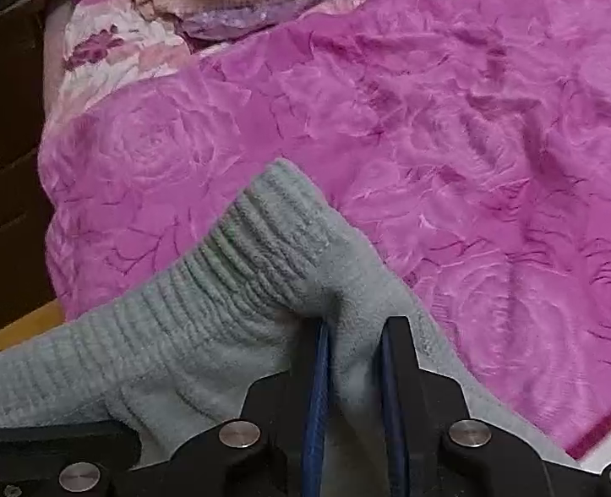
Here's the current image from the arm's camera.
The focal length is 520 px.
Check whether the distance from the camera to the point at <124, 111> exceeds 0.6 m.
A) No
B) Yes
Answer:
A
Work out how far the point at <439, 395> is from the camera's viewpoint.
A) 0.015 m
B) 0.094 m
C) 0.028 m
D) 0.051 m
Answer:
B
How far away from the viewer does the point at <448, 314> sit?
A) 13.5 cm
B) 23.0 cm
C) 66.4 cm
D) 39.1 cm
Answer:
B
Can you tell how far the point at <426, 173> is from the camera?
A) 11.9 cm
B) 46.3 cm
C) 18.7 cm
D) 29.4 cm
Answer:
D
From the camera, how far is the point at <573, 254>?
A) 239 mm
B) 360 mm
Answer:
A
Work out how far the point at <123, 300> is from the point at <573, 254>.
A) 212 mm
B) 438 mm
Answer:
A
